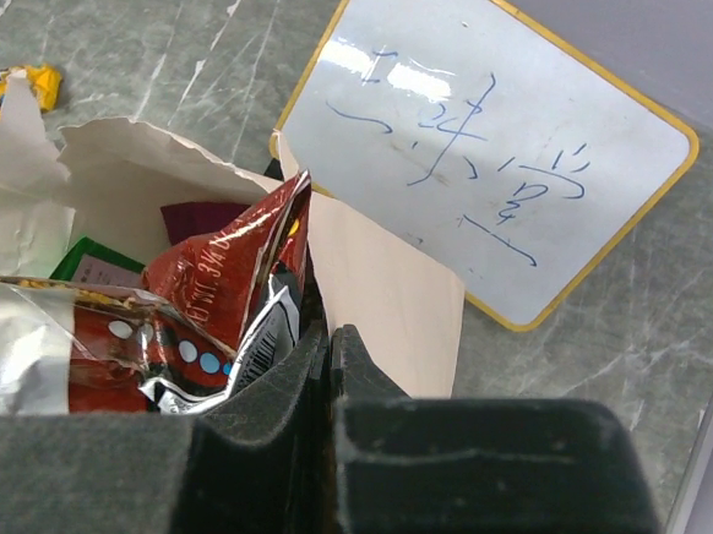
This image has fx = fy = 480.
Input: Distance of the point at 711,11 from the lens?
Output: 399 mm.
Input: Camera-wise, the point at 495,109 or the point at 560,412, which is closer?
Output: The point at 560,412.
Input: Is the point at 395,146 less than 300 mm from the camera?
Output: Nope.
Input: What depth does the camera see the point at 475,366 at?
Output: 457 mm.
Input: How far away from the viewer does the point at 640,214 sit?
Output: 384 mm.
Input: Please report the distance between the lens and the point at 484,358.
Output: 459 mm.
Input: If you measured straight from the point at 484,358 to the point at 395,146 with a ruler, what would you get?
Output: 215 mm.
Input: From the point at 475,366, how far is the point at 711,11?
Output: 360 mm.
